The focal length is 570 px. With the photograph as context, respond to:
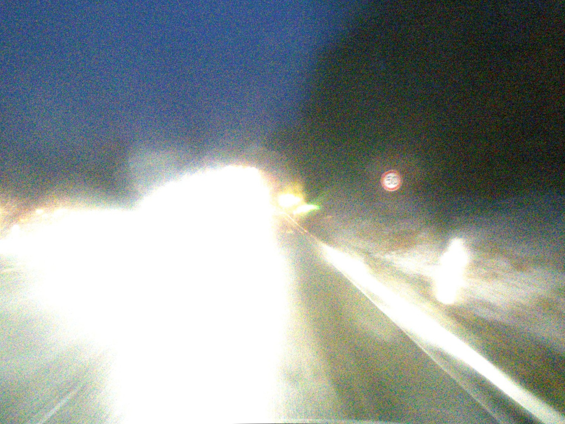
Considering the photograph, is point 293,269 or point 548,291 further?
point 293,269

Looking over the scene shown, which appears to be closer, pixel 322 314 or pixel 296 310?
pixel 322 314

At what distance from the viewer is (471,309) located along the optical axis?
28.4ft

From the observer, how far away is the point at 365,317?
8.13 m

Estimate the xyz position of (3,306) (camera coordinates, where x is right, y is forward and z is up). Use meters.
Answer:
(-4.35, 8.86, -1.40)

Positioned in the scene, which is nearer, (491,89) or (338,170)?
(491,89)

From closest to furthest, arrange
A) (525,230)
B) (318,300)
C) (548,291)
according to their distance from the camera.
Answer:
1. (548,291)
2. (318,300)
3. (525,230)

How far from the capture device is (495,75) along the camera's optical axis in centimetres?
1716

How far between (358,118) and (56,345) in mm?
12514

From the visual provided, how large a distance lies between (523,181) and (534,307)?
8.24 meters

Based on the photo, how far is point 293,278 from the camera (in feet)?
41.0

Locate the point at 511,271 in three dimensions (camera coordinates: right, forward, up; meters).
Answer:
(3.79, 9.46, -0.94)

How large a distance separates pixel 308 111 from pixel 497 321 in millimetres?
46804

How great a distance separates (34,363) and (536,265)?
7.51m

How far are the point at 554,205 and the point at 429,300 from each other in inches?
184

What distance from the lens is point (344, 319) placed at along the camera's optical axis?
7.87 meters

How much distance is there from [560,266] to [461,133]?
37.0ft

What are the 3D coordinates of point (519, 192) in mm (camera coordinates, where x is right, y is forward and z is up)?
(6131, 14772, 489)

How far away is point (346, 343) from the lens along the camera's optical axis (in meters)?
6.63

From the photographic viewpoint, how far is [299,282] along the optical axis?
11.8m

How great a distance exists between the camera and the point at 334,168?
56.8 feet

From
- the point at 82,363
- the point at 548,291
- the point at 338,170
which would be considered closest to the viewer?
the point at 82,363

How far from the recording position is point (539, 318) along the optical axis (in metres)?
7.25
